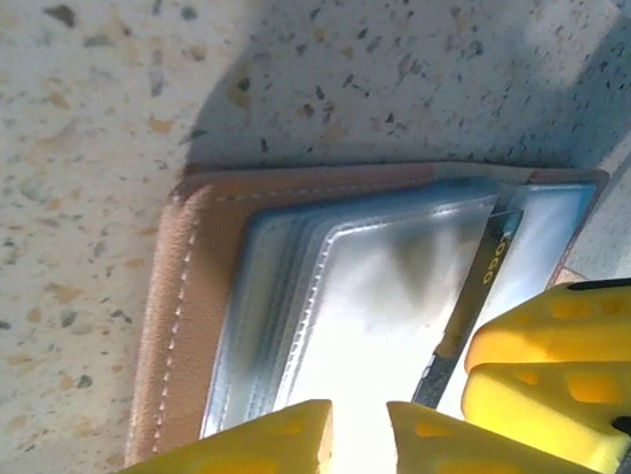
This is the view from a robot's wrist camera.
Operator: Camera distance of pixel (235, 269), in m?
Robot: I'd say 0.080 m.
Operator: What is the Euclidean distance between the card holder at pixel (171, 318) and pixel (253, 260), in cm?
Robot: About 1.4 cm.
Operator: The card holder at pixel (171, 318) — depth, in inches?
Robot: The camera is 3.1 in from the card holder at pixel (171, 318).
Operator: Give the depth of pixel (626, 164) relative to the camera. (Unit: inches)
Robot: 8.3 in, roughly.
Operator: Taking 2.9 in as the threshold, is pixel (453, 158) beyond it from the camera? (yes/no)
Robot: yes
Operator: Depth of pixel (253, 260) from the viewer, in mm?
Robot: I'd estimate 79 mm.
